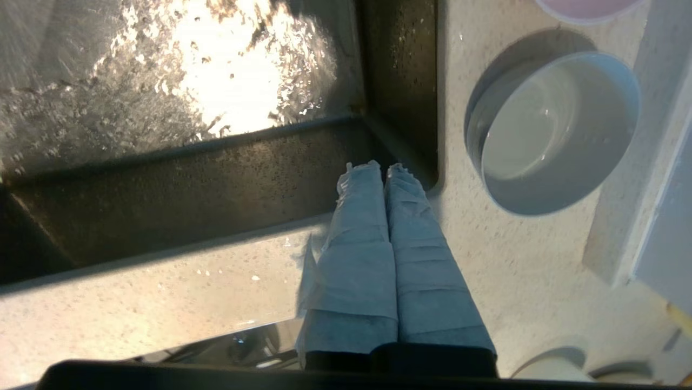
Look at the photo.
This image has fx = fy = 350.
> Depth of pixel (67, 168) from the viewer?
~43.8 centimeters
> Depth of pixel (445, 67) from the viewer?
~24.4 centimeters
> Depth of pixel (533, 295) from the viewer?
~38.2 centimeters
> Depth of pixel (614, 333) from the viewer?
~46.2 centimeters
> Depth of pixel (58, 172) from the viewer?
~43.8 centimeters
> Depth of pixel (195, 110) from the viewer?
~43.6 centimeters
